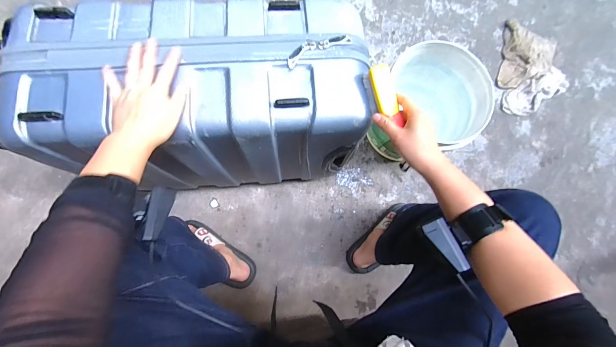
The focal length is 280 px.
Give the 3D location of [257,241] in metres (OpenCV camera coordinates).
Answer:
(-0.148, 0.200, 0.817)

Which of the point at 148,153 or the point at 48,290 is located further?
the point at 148,153

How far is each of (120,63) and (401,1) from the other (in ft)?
3.067

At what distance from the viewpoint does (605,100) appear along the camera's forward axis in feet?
3.133

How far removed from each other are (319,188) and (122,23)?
1.987ft

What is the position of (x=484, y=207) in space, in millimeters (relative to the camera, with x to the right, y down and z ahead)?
(215, 41, 338)

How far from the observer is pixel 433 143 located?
0.392 meters

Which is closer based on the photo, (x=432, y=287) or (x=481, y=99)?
(x=432, y=287)

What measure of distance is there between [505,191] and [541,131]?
69.6 centimetres

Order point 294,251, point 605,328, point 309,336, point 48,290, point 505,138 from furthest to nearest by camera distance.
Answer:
1. point 505,138
2. point 294,251
3. point 309,336
4. point 605,328
5. point 48,290

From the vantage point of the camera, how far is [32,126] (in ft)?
1.328

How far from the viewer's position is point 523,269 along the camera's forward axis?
29.7cm

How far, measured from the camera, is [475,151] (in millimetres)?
924

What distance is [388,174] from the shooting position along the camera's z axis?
0.891 meters

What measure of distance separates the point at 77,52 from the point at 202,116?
21.6 centimetres

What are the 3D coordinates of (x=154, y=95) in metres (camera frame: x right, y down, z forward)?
(-0.216, -0.109, 0.390)

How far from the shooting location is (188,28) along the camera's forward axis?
0.449 meters

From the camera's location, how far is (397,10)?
968 mm

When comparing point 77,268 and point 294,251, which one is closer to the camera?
point 77,268

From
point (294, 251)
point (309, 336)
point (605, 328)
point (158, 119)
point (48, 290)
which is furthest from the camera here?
point (294, 251)

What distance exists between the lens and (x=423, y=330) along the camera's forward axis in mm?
437

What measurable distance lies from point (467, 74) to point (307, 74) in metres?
0.504

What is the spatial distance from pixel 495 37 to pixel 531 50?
0.128 metres
